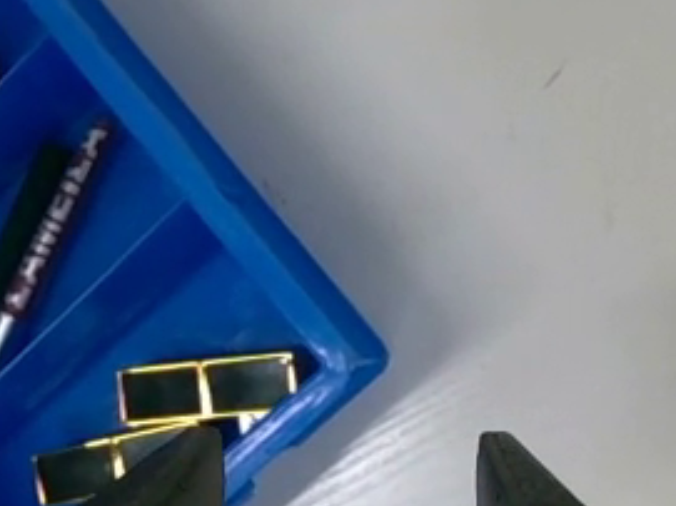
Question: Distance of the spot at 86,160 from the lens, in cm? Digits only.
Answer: 40.8

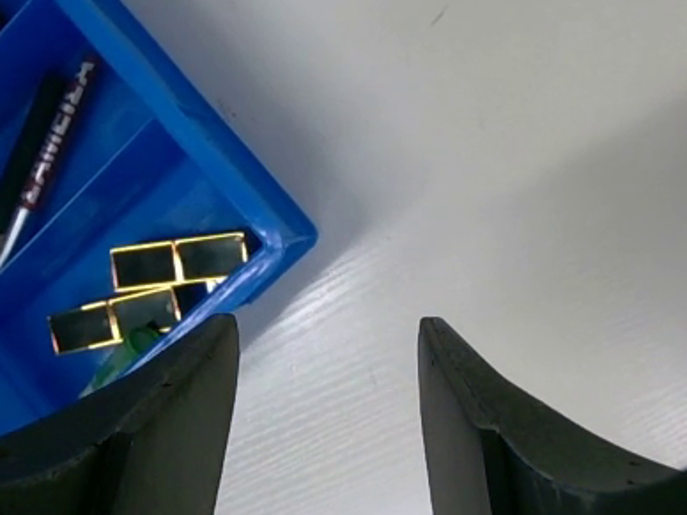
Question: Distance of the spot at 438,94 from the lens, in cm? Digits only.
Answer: 34.8

